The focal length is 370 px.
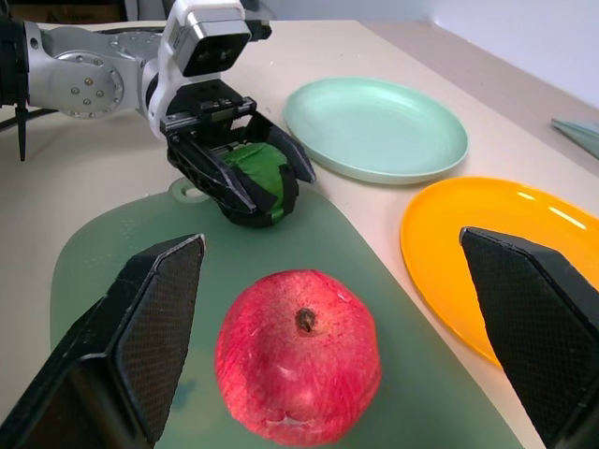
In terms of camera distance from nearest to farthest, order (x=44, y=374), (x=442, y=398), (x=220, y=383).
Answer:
1. (x=44, y=374)
2. (x=220, y=383)
3. (x=442, y=398)

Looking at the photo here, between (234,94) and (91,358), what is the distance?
252 mm

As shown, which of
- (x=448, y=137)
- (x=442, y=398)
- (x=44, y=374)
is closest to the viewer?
(x=44, y=374)

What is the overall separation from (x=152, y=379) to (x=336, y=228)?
235 millimetres

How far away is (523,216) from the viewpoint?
0.329 meters

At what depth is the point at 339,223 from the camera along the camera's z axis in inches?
11.75

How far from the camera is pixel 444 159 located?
372mm

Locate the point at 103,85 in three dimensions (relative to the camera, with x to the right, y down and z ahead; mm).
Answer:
(-149, -108, 284)

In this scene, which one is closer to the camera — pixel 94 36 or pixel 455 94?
pixel 94 36

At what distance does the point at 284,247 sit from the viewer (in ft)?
0.893

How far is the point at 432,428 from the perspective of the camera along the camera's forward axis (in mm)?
194

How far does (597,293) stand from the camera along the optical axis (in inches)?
2.57

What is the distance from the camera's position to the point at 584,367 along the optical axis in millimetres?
60

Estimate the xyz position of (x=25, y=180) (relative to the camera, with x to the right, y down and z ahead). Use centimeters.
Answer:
(-21.0, -3.4, 28.5)

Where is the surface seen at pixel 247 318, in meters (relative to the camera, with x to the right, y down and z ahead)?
(-0.020, 0.041, 0.159)

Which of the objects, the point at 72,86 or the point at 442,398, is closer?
the point at 442,398

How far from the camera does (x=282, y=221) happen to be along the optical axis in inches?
11.44

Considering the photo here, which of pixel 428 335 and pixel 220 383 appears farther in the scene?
pixel 428 335

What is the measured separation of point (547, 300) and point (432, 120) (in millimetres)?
399

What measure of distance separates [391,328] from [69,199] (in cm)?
25.2

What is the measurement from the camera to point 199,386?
7.66 inches

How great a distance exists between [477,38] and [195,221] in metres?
0.648
